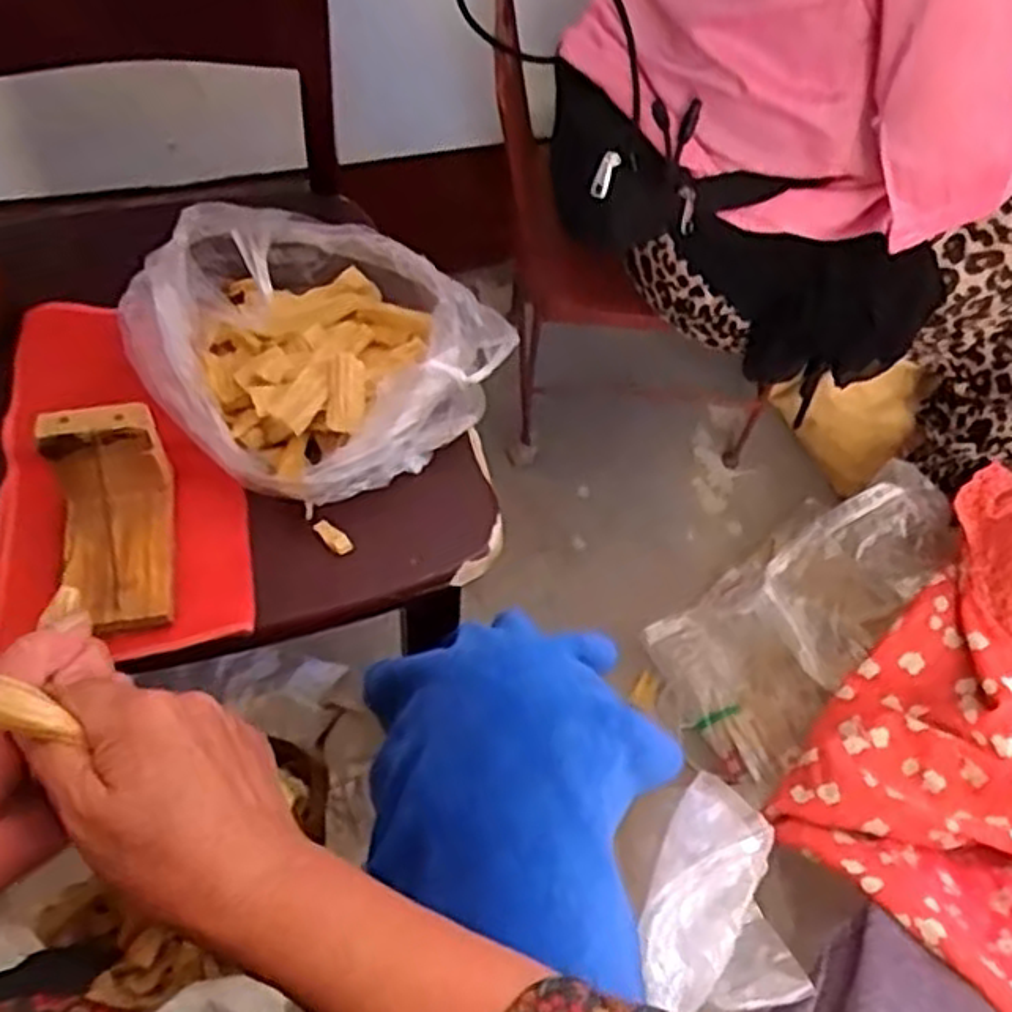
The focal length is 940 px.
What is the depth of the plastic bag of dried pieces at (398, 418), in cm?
64.5
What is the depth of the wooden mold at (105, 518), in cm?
54.6
